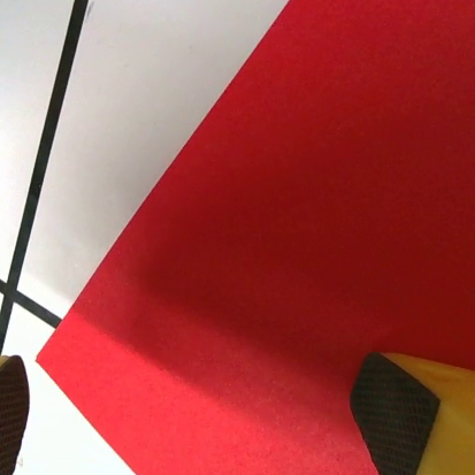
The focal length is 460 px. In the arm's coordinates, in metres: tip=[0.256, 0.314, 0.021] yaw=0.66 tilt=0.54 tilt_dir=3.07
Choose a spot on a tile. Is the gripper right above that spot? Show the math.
Tile: pixel (181, 12)
Where the gripper would land: (219, 353)
Gap right in the image ~ -0.006 m
Gap up in the image ~ 0.076 m
Image right, in the arm's axes = (cos(yaw), sin(yaw)) = (cos(0.66), sin(0.66)) = (0.790, 0.613)
Image up, in the arm's axes = (-sin(yaw), cos(yaw)) = (-0.613, 0.790)
Move = gap right * image right + gap up * image up = -0.006 * (0.790, 0.613) + 0.076 * (-0.613, 0.790) = (-0.051, 0.056) m
Target = tip + move = (0.256, 0.314) + (-0.051, 0.056) = (0.205, 0.370) m
Length of the move = sqrt((-0.051)**2 + 0.056**2) = 0.076 m
Lined up (within 0.02 m)? 0.076 >= 0.02, so no
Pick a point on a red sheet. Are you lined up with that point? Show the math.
Red sheet: pixel (357, 205)
Where the gripper would land: (219, 353)
Gap right in the image ~ 0.029 m
Gap up in the image ~ 0.034 m
Image right, in the arm's axes = (cos(yaw), sin(yaw)) = (cos(0.66), sin(0.66)) = (0.790, 0.613)
Image up, in the arm's axes = (-sin(yaw), cos(yaw)) = (-0.613, 0.790)
Move = gap right * image right + gap up * image up = 0.029 * (0.790, 0.613) + 0.034 * (-0.613, 0.790) = (0.002, 0.045) m
Target = tip + move = (0.256, 0.314) + (0.002, 0.045) = (0.258, 0.359) m
Length of the move = sqrt(0.002**2 + 0.045**2) = 0.045 m
Lined up (within 0.02 m)? 0.045 >= 0.02, so no
